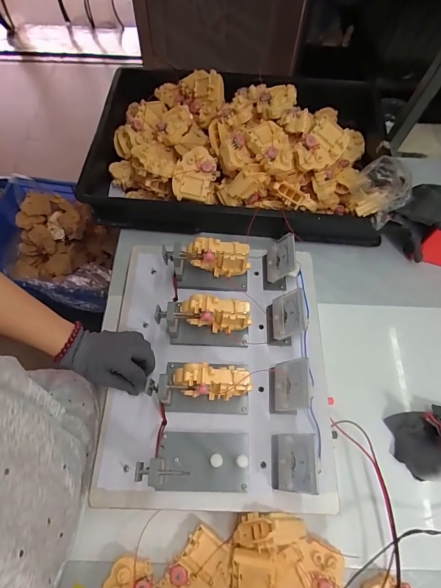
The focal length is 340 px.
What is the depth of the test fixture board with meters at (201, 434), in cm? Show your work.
Opposite edges: (213, 234), (213, 511)
True size ~ 39.5 cm
Apparent size = 511 - 234 = 277 px
Distance = focal length * true size / apparent size = 340 * 39.5 / 277 = 48.5 cm
